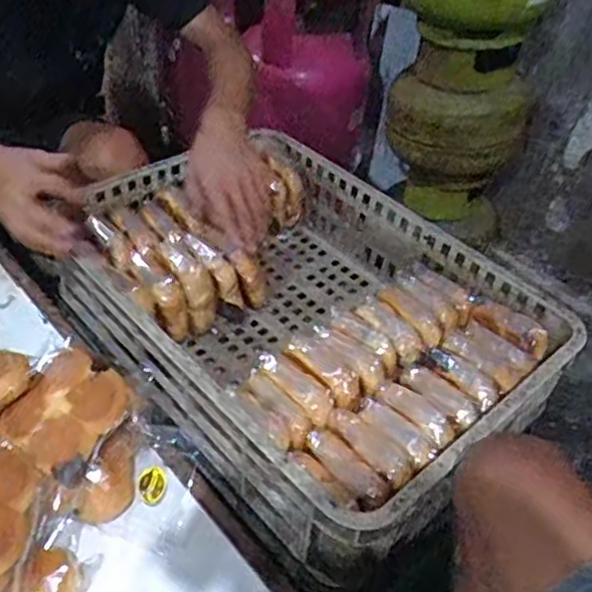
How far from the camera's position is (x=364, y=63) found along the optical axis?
3.852 feet

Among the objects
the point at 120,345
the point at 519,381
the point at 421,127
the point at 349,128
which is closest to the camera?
the point at 519,381

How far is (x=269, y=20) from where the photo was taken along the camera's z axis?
1233mm

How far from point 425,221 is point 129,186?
412 millimetres

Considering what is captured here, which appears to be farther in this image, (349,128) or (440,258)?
(349,128)

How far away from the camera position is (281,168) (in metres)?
0.970

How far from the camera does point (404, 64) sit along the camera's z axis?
3.988ft

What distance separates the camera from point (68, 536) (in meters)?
0.681

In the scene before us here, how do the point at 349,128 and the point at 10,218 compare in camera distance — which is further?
the point at 349,128

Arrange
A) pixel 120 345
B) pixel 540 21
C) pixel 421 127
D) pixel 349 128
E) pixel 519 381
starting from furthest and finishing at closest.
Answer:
pixel 349 128 > pixel 421 127 > pixel 540 21 > pixel 120 345 > pixel 519 381

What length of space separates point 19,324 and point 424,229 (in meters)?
0.576

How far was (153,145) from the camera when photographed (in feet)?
5.405

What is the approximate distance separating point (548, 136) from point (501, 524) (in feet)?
2.921

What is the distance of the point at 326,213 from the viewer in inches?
38.11

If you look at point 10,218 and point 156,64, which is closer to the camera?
point 10,218

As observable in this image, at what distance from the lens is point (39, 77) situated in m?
0.981

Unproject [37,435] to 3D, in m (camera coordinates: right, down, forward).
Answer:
(-0.254, 0.137, 0.635)

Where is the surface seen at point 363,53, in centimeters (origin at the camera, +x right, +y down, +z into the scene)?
(12.3, -44.3, 117.1)

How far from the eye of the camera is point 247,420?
617 millimetres

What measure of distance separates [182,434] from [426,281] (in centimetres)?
36.0

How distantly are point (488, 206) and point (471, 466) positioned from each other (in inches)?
32.35

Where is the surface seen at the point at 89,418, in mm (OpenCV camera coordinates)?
(-206, 122, 644)

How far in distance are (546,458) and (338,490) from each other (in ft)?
0.622
